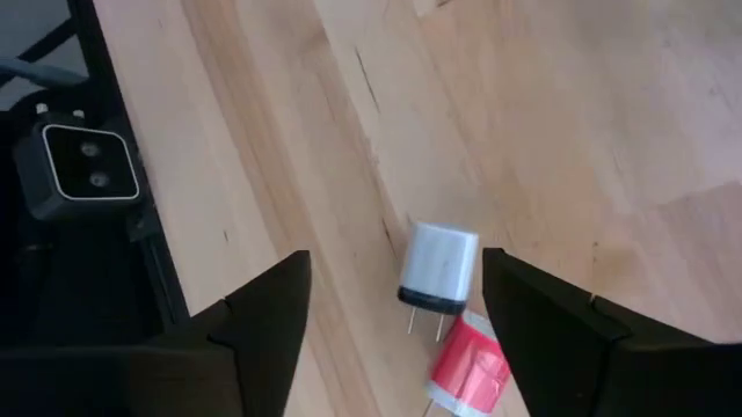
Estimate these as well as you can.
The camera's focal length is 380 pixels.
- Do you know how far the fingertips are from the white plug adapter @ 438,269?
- 2 inches
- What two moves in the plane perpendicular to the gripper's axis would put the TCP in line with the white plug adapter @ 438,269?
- 1 inch to the right, 1 inch down
